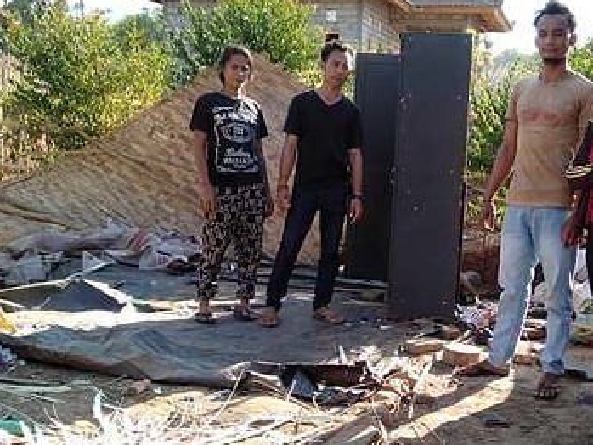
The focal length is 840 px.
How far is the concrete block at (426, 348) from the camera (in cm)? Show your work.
Opposite edges: (401, 349), (445, 344)
Real size ≈ 25.9 cm
Size in the image = √((445 - 401)² + (349 - 344)²) = 44 px
Depth = focal length · real size / size in the image = 840 · 25.9 / 44 = 494.5 cm
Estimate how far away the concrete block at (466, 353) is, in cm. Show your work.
Opposite edges: (441, 352), (484, 356)
Real size ≈ 23.8 cm
Size in the image = √((484 - 441)² + (356 - 352)²) = 43 px
Depth = focal length · real size / size in the image = 840 · 23.8 / 43 = 464.9 cm
